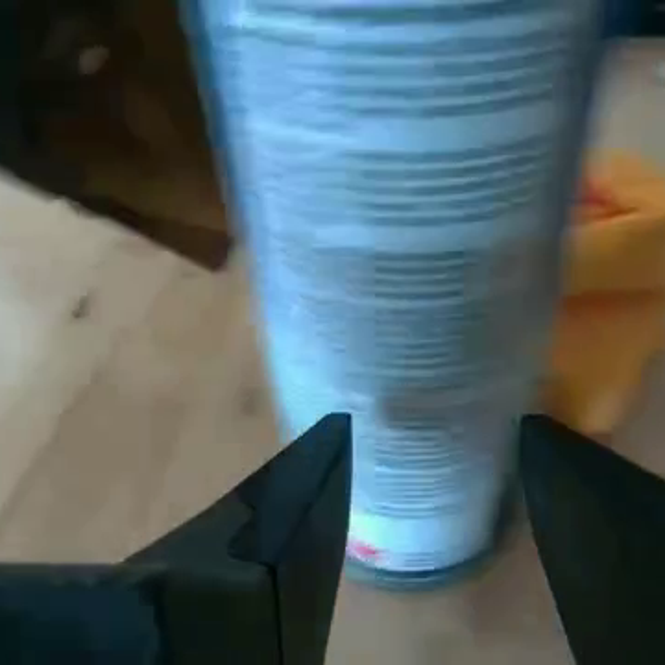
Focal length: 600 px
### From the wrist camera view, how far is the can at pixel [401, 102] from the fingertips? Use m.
0.059

